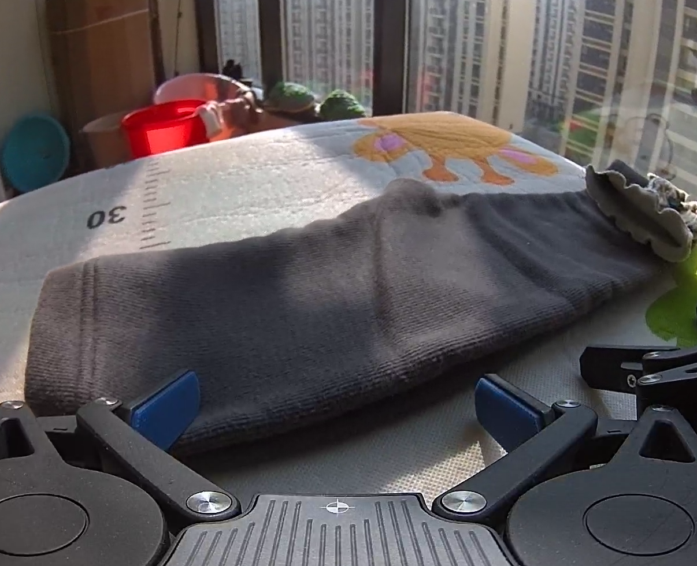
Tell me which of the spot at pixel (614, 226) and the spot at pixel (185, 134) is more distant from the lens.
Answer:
The spot at pixel (185, 134)
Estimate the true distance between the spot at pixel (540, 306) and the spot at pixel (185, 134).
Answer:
1365 mm
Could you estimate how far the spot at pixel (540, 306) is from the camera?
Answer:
181 mm
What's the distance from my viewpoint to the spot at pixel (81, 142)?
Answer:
1584 mm
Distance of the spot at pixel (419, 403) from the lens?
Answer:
152 mm
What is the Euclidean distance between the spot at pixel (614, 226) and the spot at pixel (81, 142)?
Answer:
1996 mm
